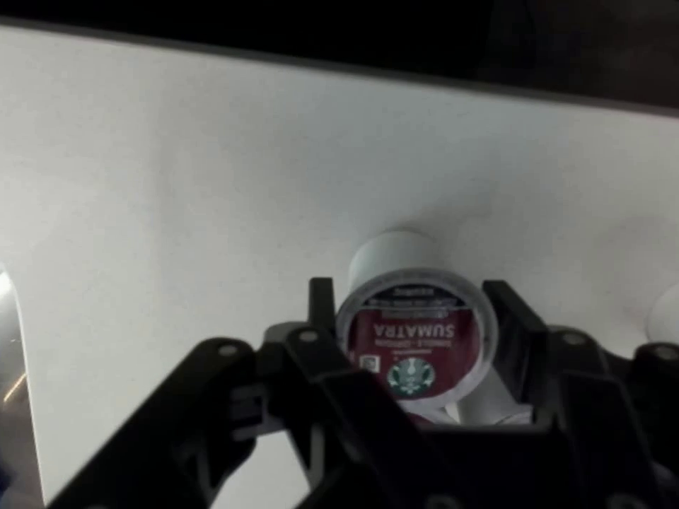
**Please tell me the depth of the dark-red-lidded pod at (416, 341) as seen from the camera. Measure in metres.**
0.155 m, roughly.

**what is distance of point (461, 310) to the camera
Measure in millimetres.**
Close to 152 mm.

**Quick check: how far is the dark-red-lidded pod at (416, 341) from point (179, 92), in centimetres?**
roughly 11.0 cm

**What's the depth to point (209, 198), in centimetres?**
18.4 cm.

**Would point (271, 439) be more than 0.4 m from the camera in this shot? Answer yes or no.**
No

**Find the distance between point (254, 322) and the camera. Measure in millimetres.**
208 mm, roughly.

